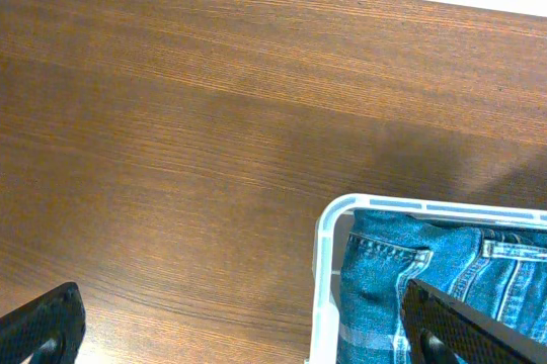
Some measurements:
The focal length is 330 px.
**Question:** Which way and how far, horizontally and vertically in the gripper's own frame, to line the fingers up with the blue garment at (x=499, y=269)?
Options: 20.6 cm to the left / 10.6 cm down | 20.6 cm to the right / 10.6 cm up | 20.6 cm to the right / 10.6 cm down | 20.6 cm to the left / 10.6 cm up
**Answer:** 20.6 cm to the right / 10.6 cm down

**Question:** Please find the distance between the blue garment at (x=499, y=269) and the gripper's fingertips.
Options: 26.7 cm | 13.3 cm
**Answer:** 26.7 cm

